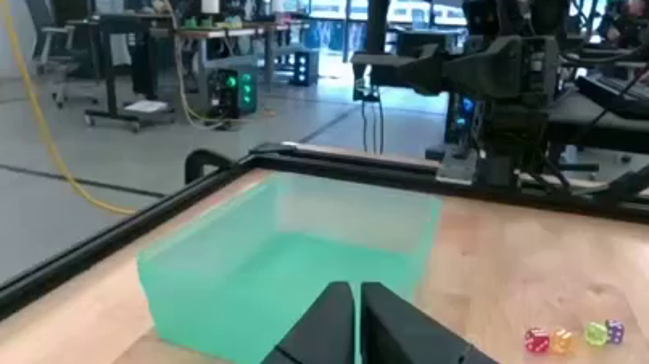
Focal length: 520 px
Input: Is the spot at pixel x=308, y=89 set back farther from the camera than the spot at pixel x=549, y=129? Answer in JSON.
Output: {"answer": true}
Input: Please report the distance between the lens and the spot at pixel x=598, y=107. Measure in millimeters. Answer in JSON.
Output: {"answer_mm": 1136}
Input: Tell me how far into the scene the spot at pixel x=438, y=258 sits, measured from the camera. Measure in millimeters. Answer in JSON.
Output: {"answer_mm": 558}
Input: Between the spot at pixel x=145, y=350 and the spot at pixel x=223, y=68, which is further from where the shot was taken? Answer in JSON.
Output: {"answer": "spot at pixel x=223, y=68"}
